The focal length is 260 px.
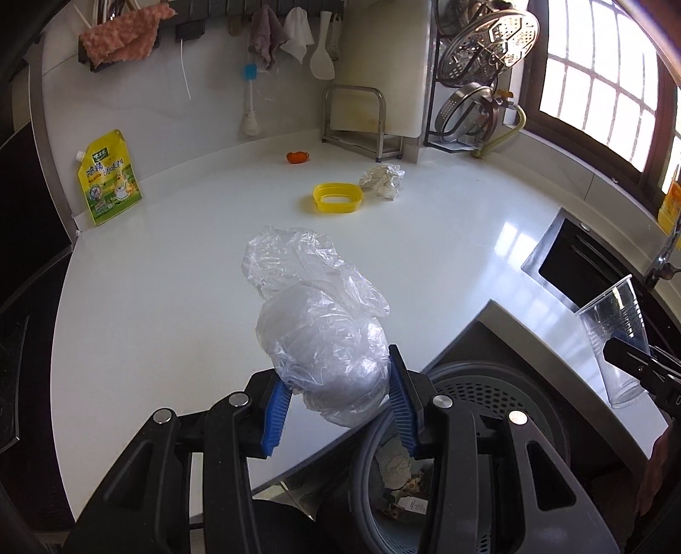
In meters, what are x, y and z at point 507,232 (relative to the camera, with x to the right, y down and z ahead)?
(0.271, -0.086, 0.357)

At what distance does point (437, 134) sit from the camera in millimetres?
494

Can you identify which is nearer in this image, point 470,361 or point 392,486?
point 470,361

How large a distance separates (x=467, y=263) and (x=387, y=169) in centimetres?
19.5

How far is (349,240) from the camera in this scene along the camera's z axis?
31.4 centimetres

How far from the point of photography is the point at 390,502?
1.045 feet

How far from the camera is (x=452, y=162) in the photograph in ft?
1.929

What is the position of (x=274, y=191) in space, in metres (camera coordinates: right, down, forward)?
(-0.110, -0.156, 0.408)

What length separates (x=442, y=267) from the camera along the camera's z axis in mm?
285

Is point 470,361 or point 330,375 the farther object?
point 470,361

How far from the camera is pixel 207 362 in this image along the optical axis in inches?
7.56

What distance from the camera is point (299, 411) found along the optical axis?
170mm

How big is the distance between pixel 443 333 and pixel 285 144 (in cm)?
59.2

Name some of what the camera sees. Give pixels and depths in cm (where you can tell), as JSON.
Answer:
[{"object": "yellow ring lid", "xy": [338, 197]}, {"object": "yellow-green pouch", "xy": [108, 178]}, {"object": "orange scrap", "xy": [298, 157], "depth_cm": 49.9}, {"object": "cutting board rack", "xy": [361, 119], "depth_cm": 50.5}, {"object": "crumpled clear plastic bag", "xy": [315, 324]}, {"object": "grey perforated trash bin", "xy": [481, 392], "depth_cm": 29.2}]

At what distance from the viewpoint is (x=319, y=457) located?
0.150m

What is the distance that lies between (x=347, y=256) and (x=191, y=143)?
0.465 metres

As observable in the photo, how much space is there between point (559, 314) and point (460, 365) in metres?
0.147

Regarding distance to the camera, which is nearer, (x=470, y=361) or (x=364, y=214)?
(x=470, y=361)
